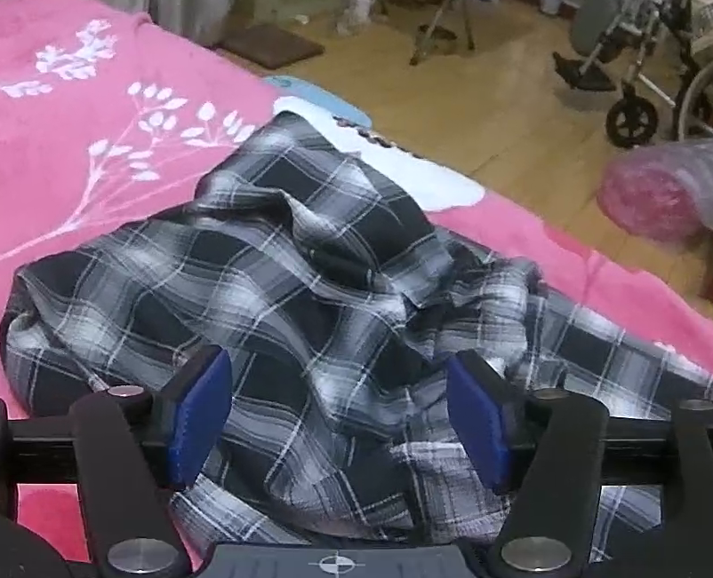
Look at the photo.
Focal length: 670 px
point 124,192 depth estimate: 40.7 centimetres
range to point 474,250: 39.6 centimetres
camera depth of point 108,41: 56.3 centimetres
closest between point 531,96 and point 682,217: point 682,217
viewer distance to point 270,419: 26.5 centimetres
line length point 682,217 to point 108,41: 126.5 centimetres
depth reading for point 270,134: 39.6 centimetres
